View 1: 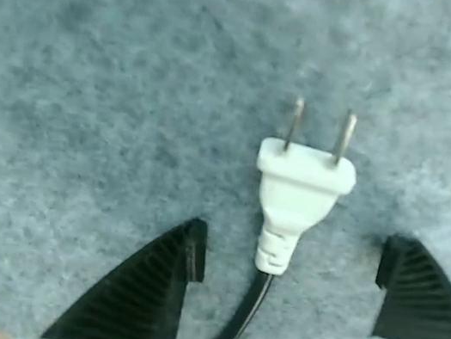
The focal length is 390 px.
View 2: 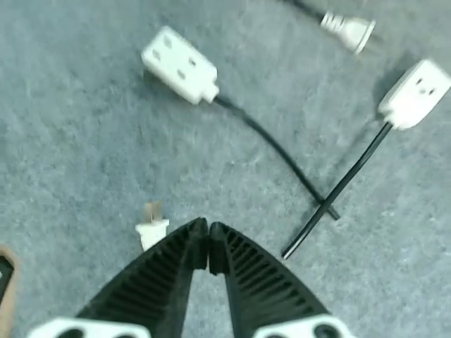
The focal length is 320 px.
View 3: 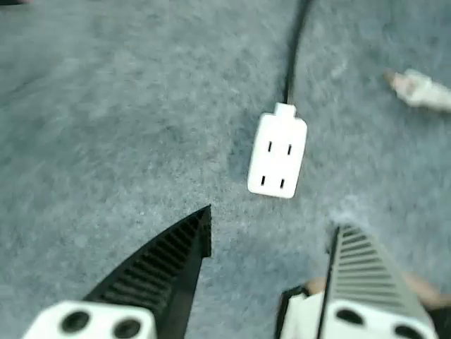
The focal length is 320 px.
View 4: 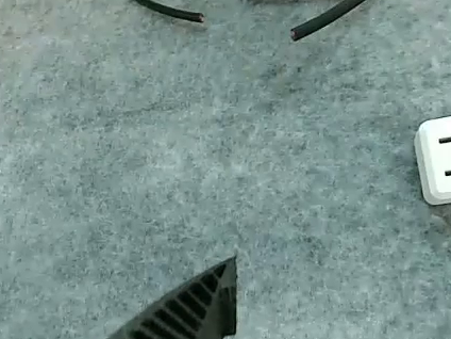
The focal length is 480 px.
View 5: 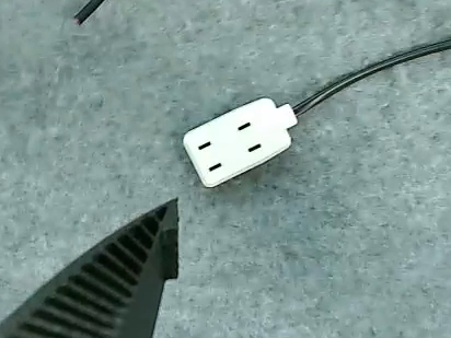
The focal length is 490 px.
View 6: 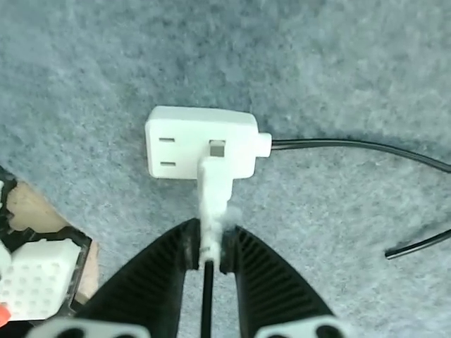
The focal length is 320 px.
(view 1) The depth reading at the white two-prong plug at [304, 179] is 102 millimetres.
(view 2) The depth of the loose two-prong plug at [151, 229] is 214 millimetres.
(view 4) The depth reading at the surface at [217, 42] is 235 millimetres.
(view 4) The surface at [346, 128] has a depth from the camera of 202 millimetres.
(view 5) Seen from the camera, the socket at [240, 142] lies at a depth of 245 millimetres.
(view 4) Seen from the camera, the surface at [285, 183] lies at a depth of 204 millimetres.
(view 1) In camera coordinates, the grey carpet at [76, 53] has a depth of 93 millimetres.
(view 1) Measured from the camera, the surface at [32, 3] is 88 millimetres away.
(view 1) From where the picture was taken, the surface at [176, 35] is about 91 millimetres away.
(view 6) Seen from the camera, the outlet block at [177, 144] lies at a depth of 137 millimetres.
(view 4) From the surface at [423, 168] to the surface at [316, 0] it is 96 millimetres.
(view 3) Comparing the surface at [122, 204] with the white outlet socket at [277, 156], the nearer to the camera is the white outlet socket at [277, 156].
